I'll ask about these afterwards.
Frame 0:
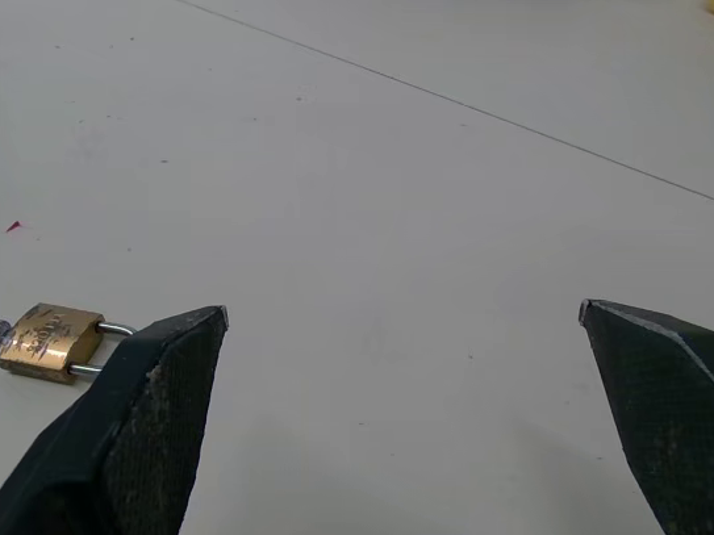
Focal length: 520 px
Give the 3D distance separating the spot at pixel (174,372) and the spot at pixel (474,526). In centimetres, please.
8.6 cm

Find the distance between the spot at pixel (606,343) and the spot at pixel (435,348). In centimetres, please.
7.7 cm

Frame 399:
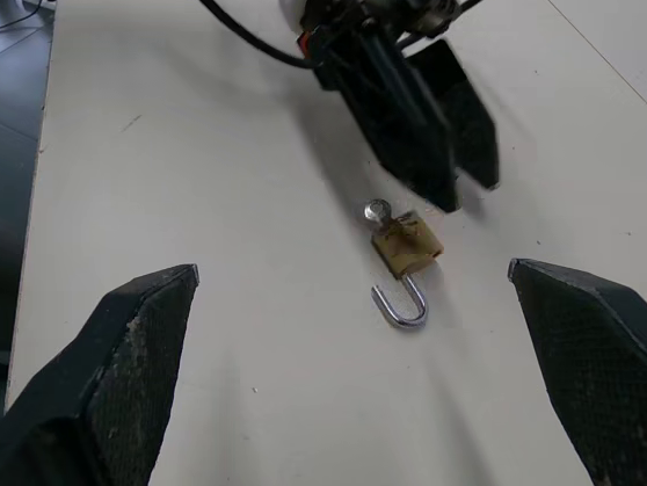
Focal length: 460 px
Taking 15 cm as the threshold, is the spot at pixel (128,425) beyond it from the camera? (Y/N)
N

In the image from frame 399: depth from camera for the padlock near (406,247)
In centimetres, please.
20.1 cm

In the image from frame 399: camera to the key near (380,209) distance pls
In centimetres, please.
21.7 cm

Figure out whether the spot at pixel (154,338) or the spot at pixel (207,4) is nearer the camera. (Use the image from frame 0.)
the spot at pixel (154,338)

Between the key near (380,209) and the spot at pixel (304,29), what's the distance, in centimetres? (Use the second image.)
8.7 cm

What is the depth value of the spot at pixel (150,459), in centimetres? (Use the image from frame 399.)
7.7 cm

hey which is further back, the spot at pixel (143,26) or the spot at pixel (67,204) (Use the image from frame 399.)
the spot at pixel (143,26)

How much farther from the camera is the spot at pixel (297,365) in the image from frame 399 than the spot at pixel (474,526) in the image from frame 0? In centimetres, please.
5.0 cm

